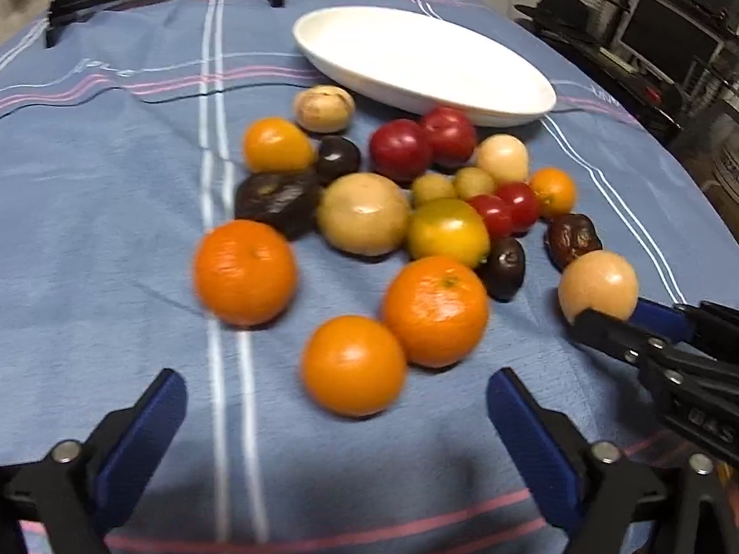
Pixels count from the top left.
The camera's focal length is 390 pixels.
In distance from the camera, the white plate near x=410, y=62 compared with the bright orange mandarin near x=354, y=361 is farther.
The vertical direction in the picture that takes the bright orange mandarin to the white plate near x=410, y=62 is up.
